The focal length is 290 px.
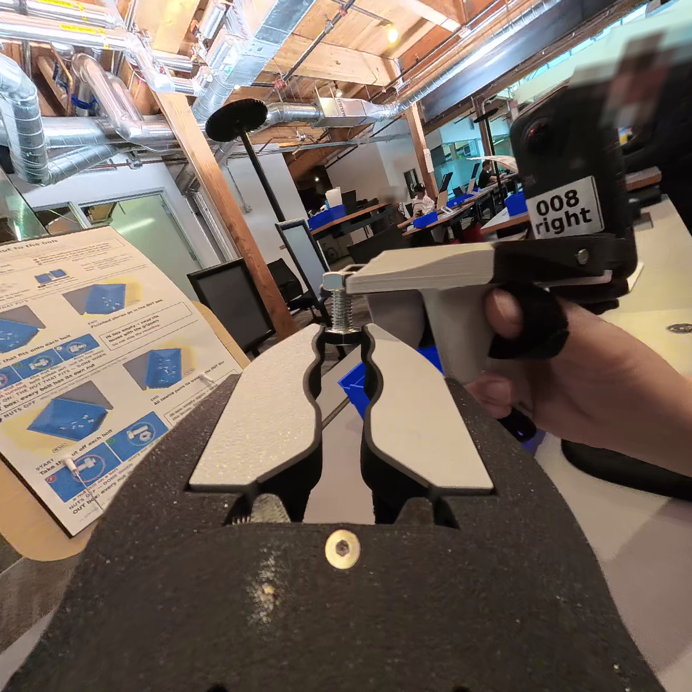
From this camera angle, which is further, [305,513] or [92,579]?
[305,513]

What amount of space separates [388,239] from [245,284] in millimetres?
922

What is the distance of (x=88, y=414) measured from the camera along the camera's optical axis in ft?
1.251

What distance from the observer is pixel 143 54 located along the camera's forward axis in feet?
7.159

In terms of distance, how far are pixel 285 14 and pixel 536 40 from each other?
431.5cm

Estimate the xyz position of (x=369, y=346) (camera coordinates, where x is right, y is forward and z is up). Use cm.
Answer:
(0.9, 11.5, 0.0)

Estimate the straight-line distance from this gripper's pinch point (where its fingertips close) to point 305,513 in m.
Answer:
0.379

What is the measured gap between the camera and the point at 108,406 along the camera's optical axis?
0.396 metres

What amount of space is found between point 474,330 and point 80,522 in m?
0.475

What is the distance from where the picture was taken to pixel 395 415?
0.265 ft

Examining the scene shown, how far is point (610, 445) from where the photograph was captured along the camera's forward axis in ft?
0.526

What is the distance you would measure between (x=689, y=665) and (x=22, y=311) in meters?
0.743

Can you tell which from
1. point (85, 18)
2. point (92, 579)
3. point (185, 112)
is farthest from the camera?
point (185, 112)

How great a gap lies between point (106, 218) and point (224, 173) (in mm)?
2144

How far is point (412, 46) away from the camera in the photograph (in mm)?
4992

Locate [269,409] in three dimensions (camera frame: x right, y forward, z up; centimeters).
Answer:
(-2.1, 8.2, -1.8)

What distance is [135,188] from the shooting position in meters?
3.472

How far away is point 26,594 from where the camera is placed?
158.8 cm

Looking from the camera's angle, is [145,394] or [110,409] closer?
[110,409]

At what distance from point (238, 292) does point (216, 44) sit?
2.505 metres

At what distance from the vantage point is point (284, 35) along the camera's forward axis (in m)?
2.343

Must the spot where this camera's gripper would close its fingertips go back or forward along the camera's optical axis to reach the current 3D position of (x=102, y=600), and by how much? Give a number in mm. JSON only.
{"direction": "back", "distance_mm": 98}

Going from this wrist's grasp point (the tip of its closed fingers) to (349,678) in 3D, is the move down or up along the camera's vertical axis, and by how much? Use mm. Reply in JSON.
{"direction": "down", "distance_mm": 51}

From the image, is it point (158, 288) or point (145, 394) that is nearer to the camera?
point (145, 394)

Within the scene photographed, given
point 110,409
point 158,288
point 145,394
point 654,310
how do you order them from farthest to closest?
point 654,310 → point 158,288 → point 145,394 → point 110,409

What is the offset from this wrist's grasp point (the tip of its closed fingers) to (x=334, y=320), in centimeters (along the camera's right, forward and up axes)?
(-0.4, -1.5, 0.3)

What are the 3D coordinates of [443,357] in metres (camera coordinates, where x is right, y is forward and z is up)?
(0.041, 0.123, -0.005)
